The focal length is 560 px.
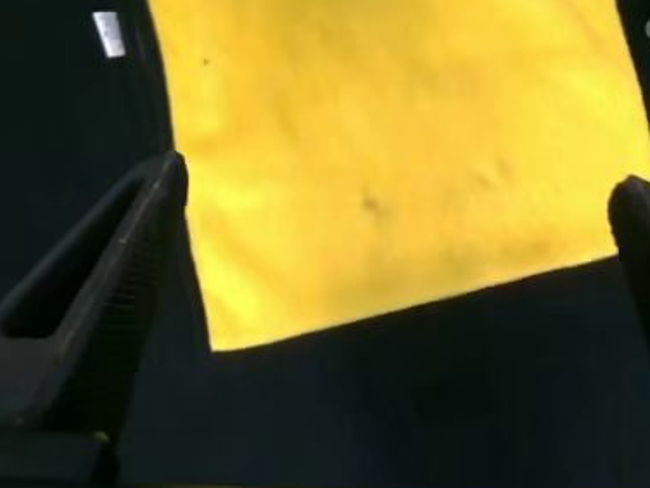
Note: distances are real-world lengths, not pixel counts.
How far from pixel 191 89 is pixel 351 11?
102mm

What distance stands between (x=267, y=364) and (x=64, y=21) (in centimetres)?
22.1

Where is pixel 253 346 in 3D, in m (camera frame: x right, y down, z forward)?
(-0.040, 0.058, 0.318)

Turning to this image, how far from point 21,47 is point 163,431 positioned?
225mm

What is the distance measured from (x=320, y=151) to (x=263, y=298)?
8.9cm

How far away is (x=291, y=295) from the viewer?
0.316 meters

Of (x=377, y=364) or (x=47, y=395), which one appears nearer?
(x=47, y=395)

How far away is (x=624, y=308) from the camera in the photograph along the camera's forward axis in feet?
1.108

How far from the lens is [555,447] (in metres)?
0.333

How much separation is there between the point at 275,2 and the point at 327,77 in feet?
0.166

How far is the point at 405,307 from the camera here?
319 mm

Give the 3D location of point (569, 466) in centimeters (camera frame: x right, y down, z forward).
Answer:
(14.9, 13.5, 33.4)

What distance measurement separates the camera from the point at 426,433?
326 millimetres

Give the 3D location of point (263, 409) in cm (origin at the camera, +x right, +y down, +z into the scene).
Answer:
(-3.4, 9.3, 31.8)

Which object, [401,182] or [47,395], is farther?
[401,182]

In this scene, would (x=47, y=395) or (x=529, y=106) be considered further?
(x=529, y=106)

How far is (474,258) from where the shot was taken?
12.74 inches

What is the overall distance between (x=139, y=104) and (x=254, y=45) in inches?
2.86

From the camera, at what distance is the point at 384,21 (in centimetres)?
32.0

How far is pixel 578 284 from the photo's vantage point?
335 mm

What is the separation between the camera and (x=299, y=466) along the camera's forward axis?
12.59 inches
